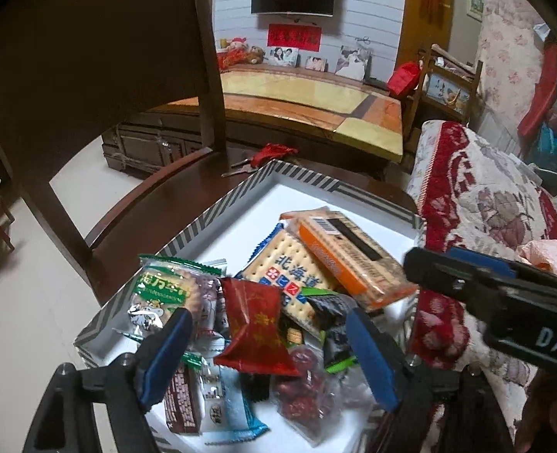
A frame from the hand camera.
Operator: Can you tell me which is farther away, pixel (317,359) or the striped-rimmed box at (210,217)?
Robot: The striped-rimmed box at (210,217), by depth.
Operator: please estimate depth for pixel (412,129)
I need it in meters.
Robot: 1.190 meters, roughly.
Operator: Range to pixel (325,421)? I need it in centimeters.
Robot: Somewhere near 11.3 centimeters.
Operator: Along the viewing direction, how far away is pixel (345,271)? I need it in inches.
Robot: 6.1 inches or so.
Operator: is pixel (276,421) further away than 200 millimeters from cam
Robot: No
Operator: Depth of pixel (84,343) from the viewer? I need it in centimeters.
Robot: Its depth is about 13.1 centimeters.
